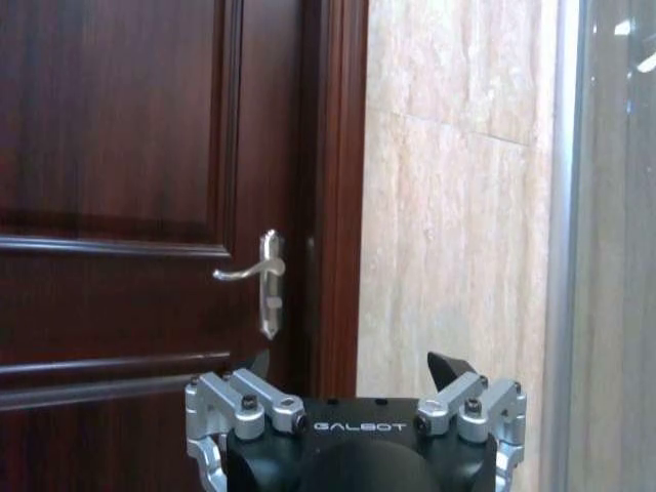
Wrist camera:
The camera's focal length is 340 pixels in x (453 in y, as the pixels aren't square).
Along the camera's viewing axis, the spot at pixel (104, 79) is 48.5 cm out.
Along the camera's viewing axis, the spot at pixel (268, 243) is 57.7 cm out.
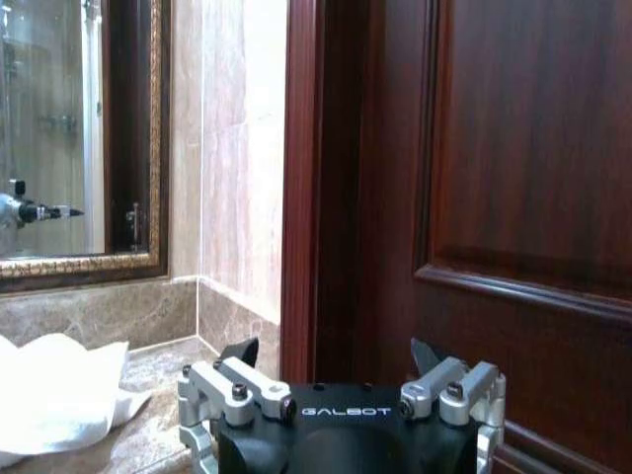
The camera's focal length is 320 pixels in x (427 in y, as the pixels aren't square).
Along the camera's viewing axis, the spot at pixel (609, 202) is 32.5 cm out.
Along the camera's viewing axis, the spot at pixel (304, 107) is 50.5 cm out.
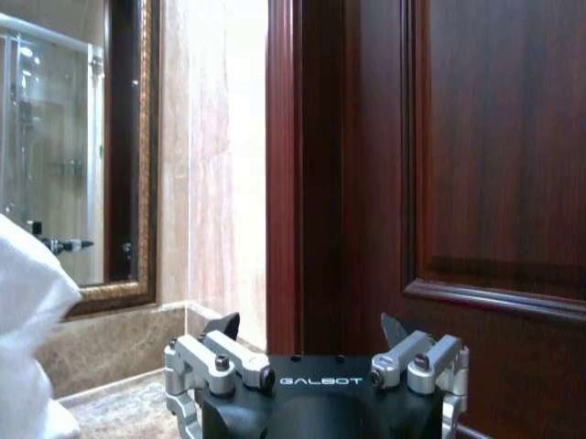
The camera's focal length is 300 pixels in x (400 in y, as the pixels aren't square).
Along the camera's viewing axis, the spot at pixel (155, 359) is 70.8 cm out.
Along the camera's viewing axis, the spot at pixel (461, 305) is 37.1 cm out.
